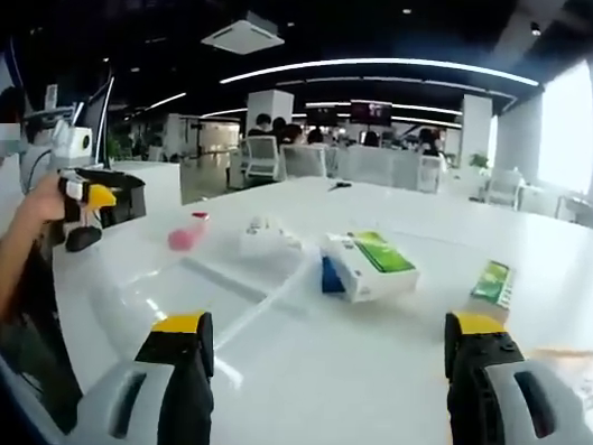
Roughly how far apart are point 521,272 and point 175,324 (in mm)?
511

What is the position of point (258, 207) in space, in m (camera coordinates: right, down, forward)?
(-0.106, -0.040, 0.655)

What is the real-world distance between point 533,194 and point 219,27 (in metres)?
4.825

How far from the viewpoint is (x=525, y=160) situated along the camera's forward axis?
283.2 cm

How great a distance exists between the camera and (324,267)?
29.9 centimetres

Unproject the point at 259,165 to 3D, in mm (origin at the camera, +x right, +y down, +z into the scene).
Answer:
(-484, -726, 2973)

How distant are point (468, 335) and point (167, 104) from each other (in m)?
6.043

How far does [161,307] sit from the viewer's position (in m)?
0.243

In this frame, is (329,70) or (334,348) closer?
(334,348)

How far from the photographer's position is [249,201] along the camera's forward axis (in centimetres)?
72.3

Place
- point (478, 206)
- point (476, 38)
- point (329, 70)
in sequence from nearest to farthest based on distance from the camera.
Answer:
1. point (478, 206)
2. point (476, 38)
3. point (329, 70)

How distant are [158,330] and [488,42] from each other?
13.243 ft

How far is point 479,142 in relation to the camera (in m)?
4.058

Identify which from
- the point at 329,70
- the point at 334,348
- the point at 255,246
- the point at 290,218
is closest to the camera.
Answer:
the point at 334,348

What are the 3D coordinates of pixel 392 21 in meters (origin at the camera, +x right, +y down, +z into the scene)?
(1.168, -2.655, 2.099)

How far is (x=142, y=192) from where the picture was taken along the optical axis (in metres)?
1.656

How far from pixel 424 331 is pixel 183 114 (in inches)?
229.82

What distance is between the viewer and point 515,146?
314.3cm

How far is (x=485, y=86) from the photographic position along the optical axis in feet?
10.704

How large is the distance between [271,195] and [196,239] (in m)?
0.417

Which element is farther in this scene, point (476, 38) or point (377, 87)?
point (377, 87)

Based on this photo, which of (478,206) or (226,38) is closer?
(478,206)

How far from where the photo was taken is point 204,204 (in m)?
0.674
